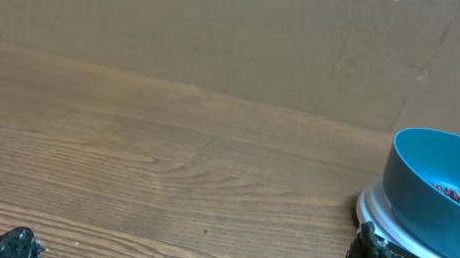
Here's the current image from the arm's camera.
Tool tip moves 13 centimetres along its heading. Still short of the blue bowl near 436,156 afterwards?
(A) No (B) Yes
B
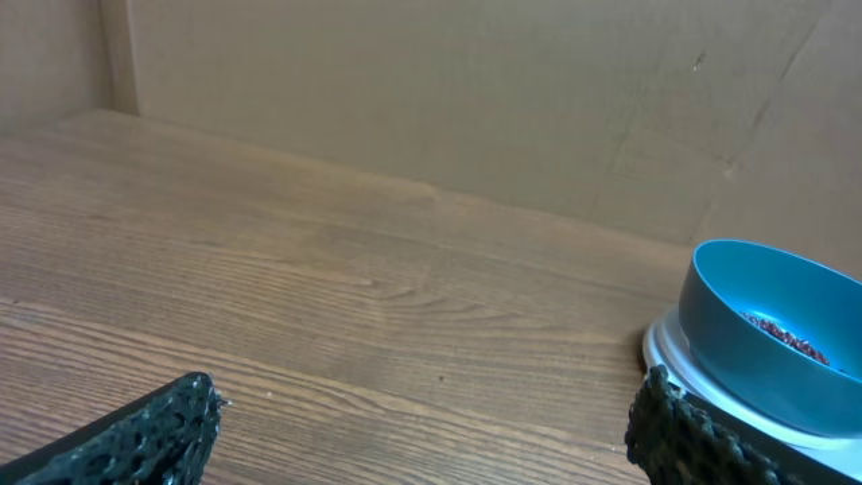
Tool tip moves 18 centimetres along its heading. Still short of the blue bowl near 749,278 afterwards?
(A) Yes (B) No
A
